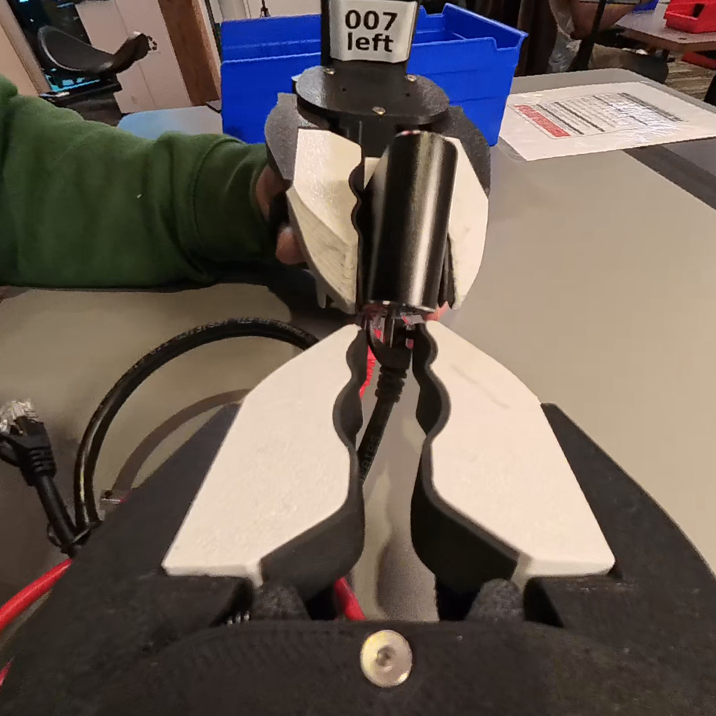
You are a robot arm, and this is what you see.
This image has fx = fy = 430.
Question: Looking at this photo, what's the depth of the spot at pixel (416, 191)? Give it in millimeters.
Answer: 125 mm

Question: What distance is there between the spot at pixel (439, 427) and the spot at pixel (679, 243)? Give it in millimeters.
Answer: 342 mm

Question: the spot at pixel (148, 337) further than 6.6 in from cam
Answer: yes

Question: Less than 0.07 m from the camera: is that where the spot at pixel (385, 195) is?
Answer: no

